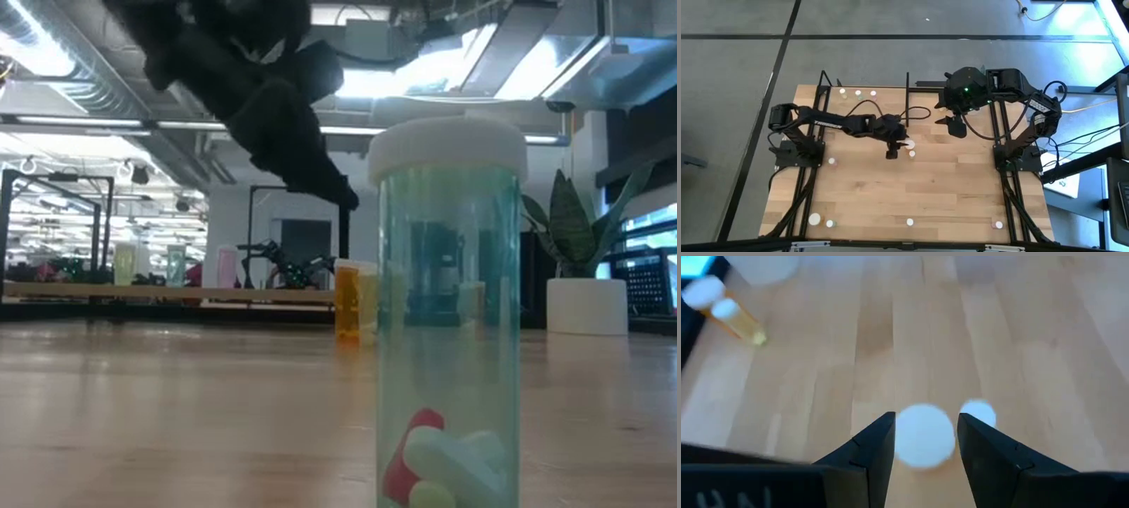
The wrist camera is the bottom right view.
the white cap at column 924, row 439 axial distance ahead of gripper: 36 mm
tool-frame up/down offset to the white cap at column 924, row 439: down 33 mm
